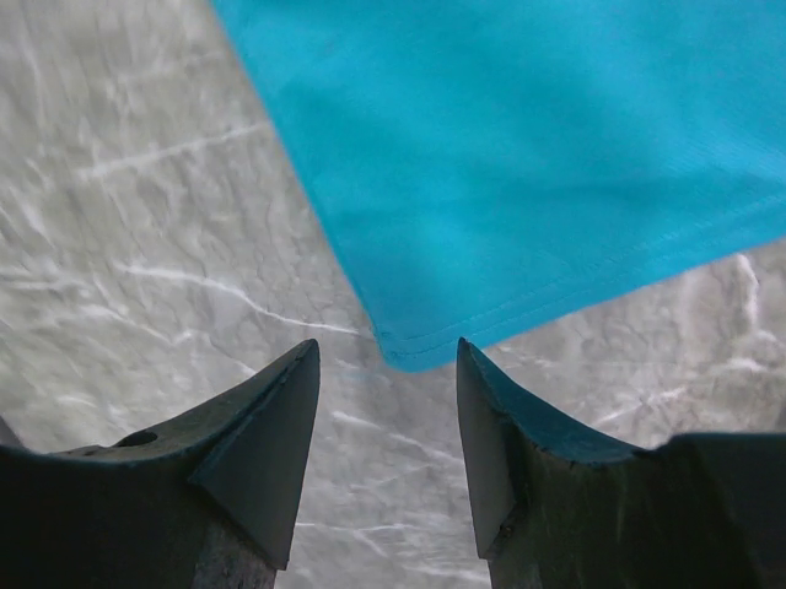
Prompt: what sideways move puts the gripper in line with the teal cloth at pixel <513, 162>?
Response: right: 4.2 cm

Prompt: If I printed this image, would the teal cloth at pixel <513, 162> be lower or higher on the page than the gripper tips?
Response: higher

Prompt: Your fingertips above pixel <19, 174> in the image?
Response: no

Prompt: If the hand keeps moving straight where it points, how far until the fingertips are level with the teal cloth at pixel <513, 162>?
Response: about 5.5 cm

